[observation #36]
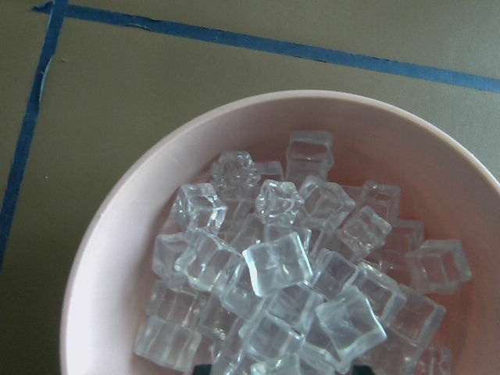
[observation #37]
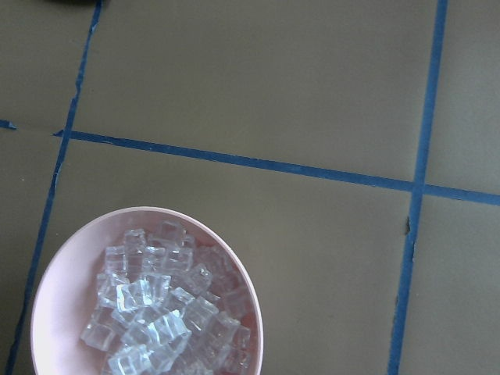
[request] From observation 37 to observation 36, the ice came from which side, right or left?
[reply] left
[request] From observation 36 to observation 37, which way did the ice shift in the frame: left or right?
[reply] left
